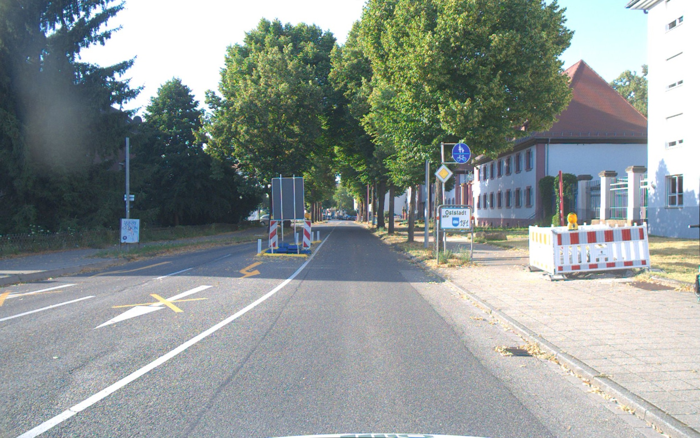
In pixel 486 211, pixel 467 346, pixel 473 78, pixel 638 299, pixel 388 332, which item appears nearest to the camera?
pixel 467 346

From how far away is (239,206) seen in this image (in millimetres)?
56381

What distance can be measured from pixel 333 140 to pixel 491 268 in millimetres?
41574

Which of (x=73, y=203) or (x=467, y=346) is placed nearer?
(x=467, y=346)

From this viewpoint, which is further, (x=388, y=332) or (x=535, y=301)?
(x=535, y=301)

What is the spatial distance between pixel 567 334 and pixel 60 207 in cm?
2629

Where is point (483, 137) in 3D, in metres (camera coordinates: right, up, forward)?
(3.97, 2.28, 18.21)

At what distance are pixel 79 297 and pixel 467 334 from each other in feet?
23.0

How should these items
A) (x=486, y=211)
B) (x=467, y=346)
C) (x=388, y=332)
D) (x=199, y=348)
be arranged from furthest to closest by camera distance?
(x=486, y=211)
(x=388, y=332)
(x=467, y=346)
(x=199, y=348)

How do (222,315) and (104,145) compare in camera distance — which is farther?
(104,145)

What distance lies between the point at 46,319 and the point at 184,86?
1832 inches

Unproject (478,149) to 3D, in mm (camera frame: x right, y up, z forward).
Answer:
(4290, 2194, 20602)

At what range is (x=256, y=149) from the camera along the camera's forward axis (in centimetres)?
3958

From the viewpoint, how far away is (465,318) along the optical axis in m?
9.28

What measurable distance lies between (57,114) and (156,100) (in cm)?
2328

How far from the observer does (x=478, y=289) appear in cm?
1205

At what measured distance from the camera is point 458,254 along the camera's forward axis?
818 inches

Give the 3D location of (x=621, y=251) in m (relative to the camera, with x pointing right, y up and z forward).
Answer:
(6.85, -0.88, 15.15)

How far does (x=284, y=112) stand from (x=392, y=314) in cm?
3094

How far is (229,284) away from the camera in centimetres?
1294

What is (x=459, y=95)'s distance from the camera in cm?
1800

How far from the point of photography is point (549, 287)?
39.7 ft

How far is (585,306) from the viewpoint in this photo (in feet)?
31.5
